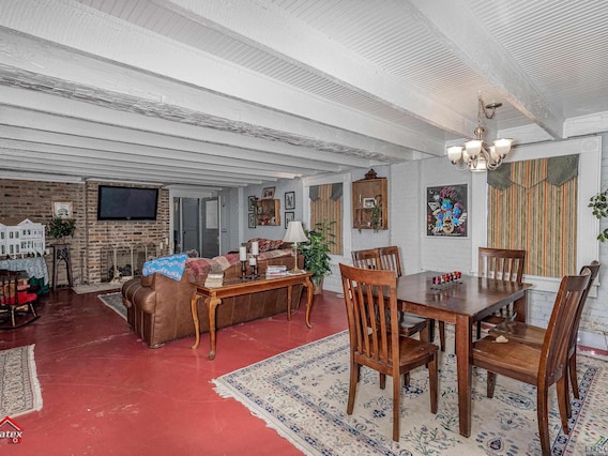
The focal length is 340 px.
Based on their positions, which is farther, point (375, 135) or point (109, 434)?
point (375, 135)

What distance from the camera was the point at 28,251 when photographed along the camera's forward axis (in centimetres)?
585

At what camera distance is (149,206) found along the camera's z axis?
7.76 m

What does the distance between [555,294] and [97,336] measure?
210 inches

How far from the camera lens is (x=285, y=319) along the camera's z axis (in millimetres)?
4536

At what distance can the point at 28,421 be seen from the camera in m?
2.21

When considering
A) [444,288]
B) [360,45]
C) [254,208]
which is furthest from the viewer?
[254,208]

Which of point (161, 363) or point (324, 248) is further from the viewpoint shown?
point (324, 248)

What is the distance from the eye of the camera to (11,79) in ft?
6.49

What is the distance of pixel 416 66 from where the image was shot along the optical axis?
2394mm

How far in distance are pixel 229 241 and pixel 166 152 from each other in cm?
465

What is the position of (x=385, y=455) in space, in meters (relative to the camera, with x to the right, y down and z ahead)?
(0.47, 1.31, 1.96)

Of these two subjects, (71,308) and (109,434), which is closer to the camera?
(109,434)

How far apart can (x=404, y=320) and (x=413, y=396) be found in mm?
589

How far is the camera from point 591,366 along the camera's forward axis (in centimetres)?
320

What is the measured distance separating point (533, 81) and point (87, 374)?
445 cm

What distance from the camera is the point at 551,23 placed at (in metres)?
1.92

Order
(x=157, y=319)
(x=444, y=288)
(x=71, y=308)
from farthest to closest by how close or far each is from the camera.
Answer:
(x=71, y=308), (x=157, y=319), (x=444, y=288)

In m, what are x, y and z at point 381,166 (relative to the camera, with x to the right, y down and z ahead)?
(1.27, -1.01, 5.60)

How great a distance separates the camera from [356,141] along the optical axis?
13.5 feet

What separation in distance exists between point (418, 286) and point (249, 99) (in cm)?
203

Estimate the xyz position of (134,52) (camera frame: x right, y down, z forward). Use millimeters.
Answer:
(-947, -975, 1841)

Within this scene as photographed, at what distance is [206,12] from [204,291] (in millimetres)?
2513
